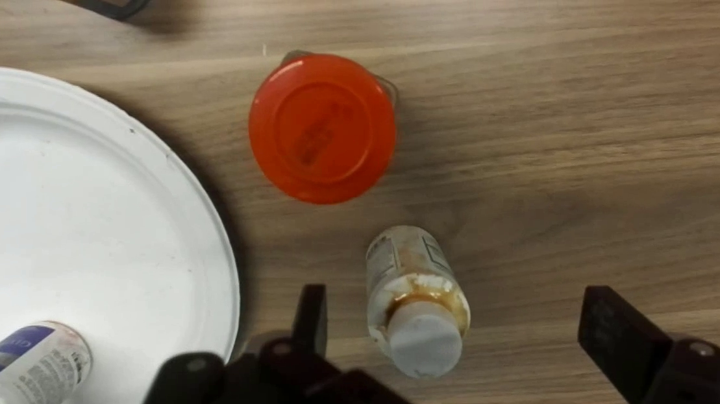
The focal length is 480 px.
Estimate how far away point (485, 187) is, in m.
0.252
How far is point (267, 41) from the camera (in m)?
0.231
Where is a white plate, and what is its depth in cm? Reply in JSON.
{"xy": [91, 247], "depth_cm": 25.9}
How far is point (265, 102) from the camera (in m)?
0.136
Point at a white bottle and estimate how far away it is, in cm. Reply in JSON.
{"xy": [417, 305], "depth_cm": 17.6}
